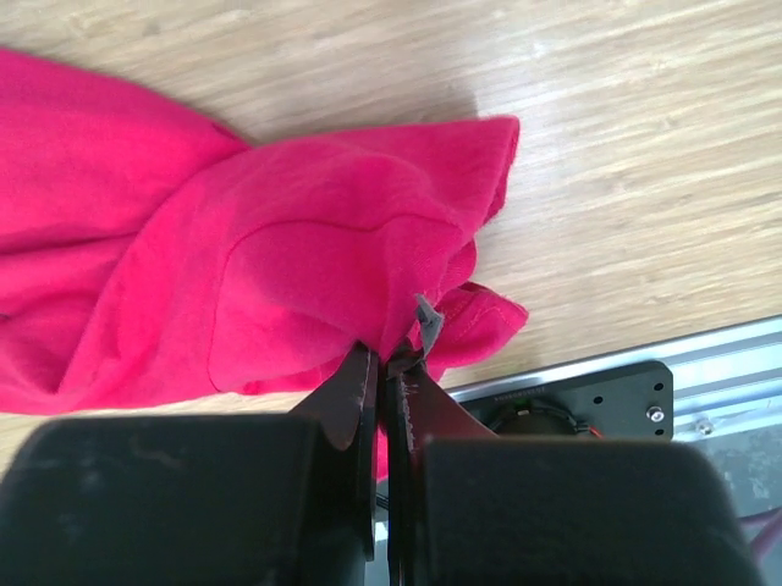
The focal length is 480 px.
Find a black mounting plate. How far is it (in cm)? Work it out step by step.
Position in the image: (612, 399)
Edges: (468, 400), (672, 400)
Apparent size = 672 - 468 = 204 px
Real size ≈ 13.7 cm
Distance from the camera = focal length · real size / apparent size = 480 · 13.7 / 204 = 32.2 cm
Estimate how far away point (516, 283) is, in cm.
28.9
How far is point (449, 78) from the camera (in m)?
0.241
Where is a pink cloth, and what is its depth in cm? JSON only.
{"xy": [183, 261], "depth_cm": 25.1}
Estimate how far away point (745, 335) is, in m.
0.305
